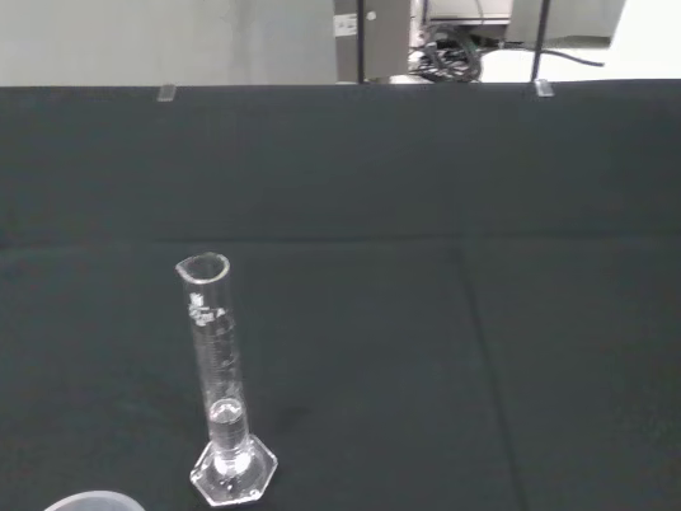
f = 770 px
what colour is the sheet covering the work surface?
dark grey, almost black
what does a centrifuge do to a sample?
it spins the sample fast so that parts of different density separate.
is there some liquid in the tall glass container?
yes, there's a bit of clear liquid near the bottom of it.
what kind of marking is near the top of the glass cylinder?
white printed markings
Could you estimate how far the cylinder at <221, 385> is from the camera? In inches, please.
20.1
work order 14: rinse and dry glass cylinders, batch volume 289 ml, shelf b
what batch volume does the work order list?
the work order lists a batch volume of 289 ml.
